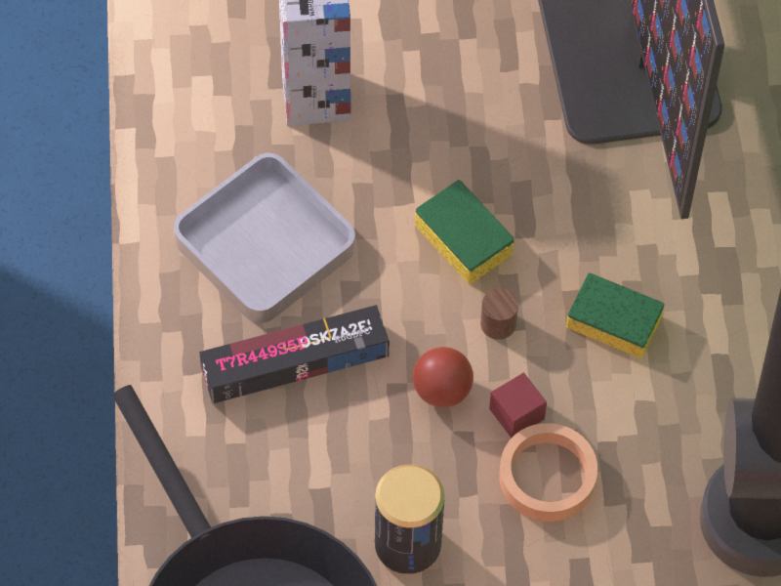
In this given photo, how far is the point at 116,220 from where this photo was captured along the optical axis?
9.750ft

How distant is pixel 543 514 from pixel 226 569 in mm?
318

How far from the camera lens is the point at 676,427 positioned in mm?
2864

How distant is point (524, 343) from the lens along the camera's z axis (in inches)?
114.49

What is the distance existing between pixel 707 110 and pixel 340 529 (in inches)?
21.65

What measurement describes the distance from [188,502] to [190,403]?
5.58 inches

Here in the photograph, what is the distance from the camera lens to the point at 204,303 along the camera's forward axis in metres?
2.926

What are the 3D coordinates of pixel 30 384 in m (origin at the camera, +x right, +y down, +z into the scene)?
(-0.465, 0.118, 3.654)

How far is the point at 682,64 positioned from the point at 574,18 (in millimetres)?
341

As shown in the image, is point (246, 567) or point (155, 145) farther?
point (155, 145)

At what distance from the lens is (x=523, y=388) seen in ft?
9.311

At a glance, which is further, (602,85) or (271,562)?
(602,85)

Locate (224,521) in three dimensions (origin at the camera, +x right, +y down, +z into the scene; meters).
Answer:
(-0.165, 0.226, 2.809)

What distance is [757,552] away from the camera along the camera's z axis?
2.762m

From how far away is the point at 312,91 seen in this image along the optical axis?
297.4cm

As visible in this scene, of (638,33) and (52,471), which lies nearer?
(638,33)

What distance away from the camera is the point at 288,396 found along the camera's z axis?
2876 millimetres
